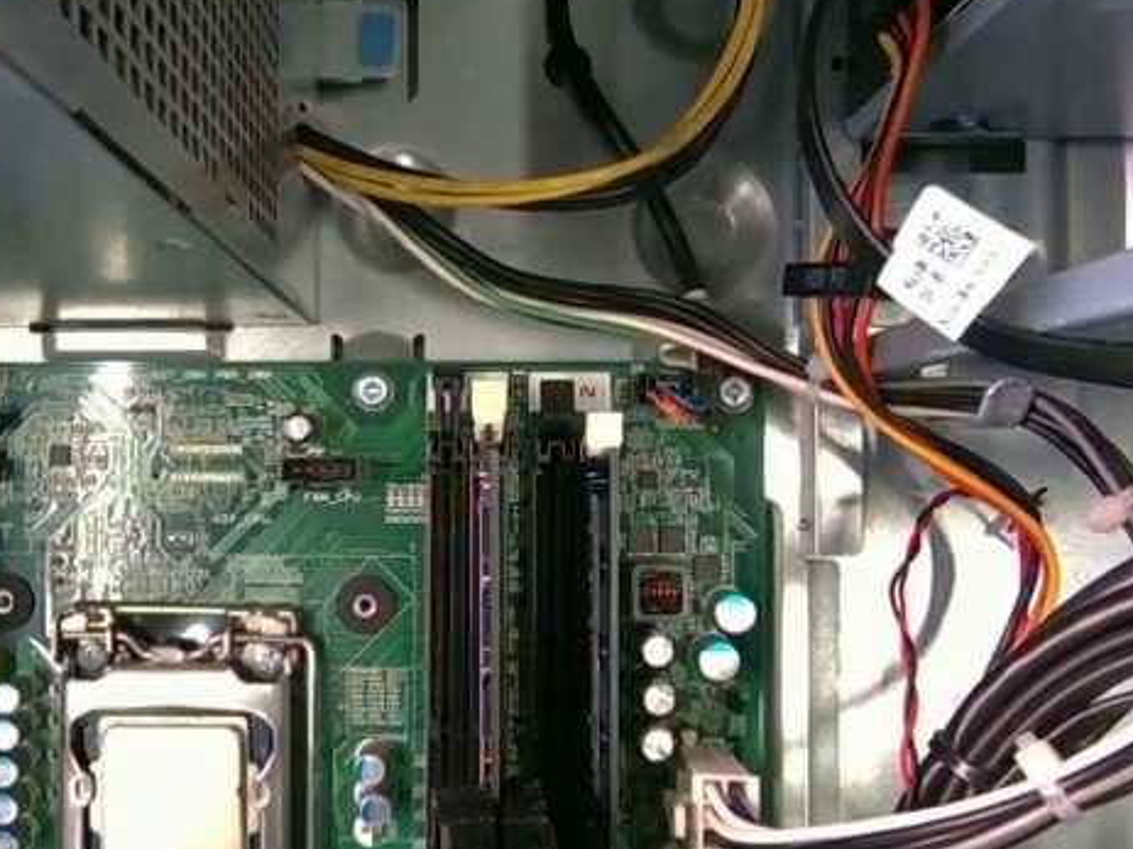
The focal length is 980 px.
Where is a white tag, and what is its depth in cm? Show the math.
Position in the image: (955, 258)
Edge pixels: (901, 231), (997, 295)
Size in the image = √((997 − 901)² + (295 − 231)²) = 115 px
Actual size ≈ 1.3 cm
Distance = focal length × actual size / size in the image = 980 × 1.3 / 115 = 11.1 cm
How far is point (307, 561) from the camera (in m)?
0.196
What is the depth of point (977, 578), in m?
0.204
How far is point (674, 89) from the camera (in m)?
0.205
